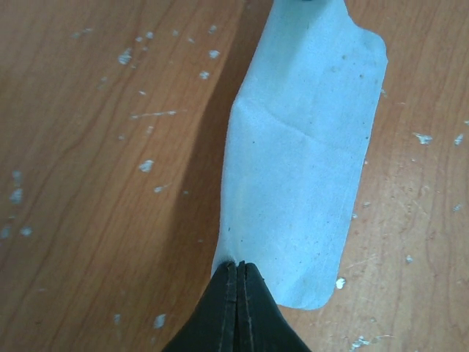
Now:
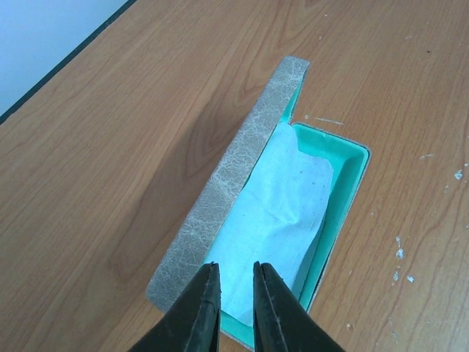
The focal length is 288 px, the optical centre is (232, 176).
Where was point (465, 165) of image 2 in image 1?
[138, 40]
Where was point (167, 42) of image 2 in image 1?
out of view
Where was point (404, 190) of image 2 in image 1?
[38, 93]
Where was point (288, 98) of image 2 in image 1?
out of view
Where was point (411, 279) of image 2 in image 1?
[27, 232]
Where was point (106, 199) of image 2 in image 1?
out of view
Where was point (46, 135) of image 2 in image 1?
out of view
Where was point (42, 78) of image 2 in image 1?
out of view
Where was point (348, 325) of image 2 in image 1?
out of view
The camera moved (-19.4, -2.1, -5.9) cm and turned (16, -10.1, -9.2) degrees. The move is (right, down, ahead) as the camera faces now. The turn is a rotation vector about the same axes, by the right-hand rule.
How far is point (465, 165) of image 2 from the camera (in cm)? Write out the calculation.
In image 1: (138, 40)
Lens distortion: small
Corrected for the turn = (138, 40) rotated by (-16, 10.1, 9.2) degrees = (211, 124)
Disparity in x = 211 - 465 = -254 px
Pixels from centre = 211 - 232 = -21 px
Depth = (focal length · move right - pixels from centre · move ahead) / disparity = (288 · (-19.4) - (-21) · (-5.9)) / (-254) = (-5587.2 - 123.9) / (-254) = -5711.1 / (-254) = 22.5 cm
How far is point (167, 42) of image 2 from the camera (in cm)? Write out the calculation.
In image 1: out of view, so can't triangulate
Depth by eye ≈ 31.2 cm
